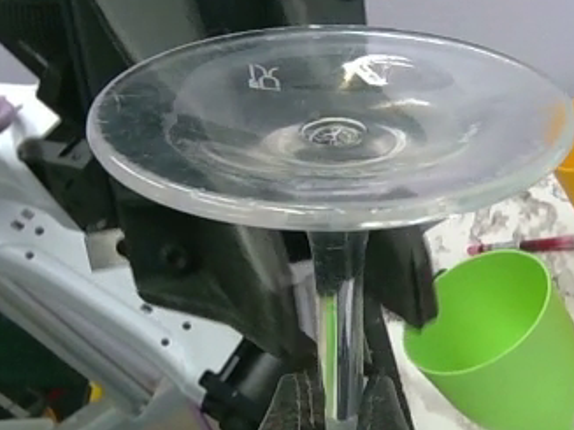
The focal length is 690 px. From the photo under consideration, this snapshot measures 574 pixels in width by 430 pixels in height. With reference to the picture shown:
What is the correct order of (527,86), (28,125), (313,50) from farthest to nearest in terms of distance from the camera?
(28,125)
(313,50)
(527,86)

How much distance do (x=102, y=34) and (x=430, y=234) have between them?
59.9cm

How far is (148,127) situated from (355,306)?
0.043 meters

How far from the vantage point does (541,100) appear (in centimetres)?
10.0

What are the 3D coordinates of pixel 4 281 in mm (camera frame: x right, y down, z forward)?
(-270, 66, 697)

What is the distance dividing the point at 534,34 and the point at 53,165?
21.16 inches

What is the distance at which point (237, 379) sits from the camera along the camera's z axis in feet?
1.532

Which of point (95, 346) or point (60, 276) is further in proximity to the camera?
point (95, 346)

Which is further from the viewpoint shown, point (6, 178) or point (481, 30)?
point (481, 30)

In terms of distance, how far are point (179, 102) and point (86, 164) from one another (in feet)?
0.599

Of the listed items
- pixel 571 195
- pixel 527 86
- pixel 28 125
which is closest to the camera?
pixel 527 86

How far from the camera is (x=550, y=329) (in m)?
0.308

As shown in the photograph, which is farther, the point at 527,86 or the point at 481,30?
the point at 481,30

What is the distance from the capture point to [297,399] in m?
0.121

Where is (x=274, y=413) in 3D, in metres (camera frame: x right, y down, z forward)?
(-0.002, 0.033, 0.113)

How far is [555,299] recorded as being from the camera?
31.6 centimetres

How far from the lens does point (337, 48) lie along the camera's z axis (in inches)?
5.01

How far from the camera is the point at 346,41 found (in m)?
0.128

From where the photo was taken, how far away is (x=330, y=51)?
127 mm

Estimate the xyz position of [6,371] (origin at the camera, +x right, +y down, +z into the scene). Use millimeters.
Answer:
(-967, 545, 2459)

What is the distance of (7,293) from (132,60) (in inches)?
24.16

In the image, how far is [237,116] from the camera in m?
0.116

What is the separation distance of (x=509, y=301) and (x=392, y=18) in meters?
0.390
